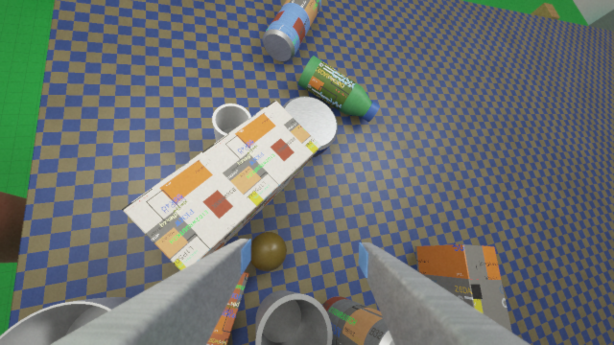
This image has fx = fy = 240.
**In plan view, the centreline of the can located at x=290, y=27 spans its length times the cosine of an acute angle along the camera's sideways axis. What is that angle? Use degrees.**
69°

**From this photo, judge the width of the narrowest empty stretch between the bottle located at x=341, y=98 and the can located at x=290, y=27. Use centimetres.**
2.7 centimeters

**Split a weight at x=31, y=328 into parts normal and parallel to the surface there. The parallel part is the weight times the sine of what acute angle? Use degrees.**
85°

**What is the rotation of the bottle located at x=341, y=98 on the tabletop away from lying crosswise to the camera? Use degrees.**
27°

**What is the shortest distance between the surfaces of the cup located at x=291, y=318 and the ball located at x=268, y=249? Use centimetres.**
2.3 centimeters

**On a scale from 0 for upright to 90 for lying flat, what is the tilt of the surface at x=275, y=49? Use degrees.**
0°

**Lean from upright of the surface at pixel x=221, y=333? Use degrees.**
90°

